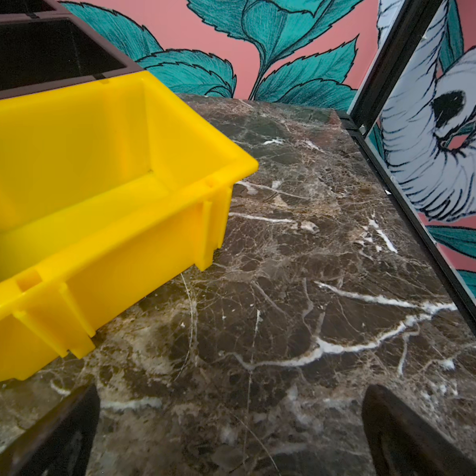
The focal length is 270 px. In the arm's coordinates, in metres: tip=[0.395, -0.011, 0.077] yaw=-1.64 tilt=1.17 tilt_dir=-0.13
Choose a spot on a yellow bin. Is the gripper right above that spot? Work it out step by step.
Yellow bin: pixel (53, 199)
Spot straight below the gripper: (210, 429)
Error right in the image ≈ -0.123 m
Error up in the image ≈ 0.132 m
Image right, in the arm's axes = (cos(yaw), sin(yaw)) = (cos(-1.64), sin(-1.64)) = (-0.069, -0.998)
Image up, in the arm's axes = (-sin(yaw), cos(yaw)) = (0.998, -0.069)
Move = error right * image right + error up * image up = -0.123 * (-0.069, -0.998) + 0.132 * (0.998, -0.069) = (0.140, 0.114) m
New position = tip + move = (0.395, -0.011) + (0.140, 0.114) = (0.535, 0.103) m
Distance to move = sqrt(0.140^2 + 0.114^2) = 0.181 m
Lined up (within 0.02 m)? 0.181 >= 0.02, so no
